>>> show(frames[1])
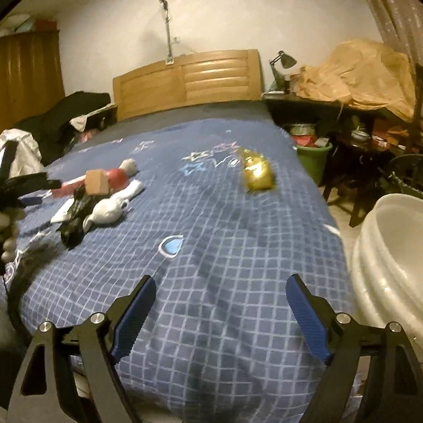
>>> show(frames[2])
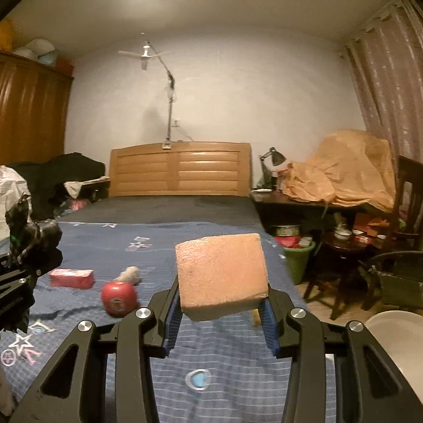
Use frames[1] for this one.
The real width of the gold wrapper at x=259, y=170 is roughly 47 mm.
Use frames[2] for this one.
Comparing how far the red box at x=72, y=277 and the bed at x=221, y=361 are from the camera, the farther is the red box.
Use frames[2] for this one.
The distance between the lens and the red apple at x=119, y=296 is 334 mm.
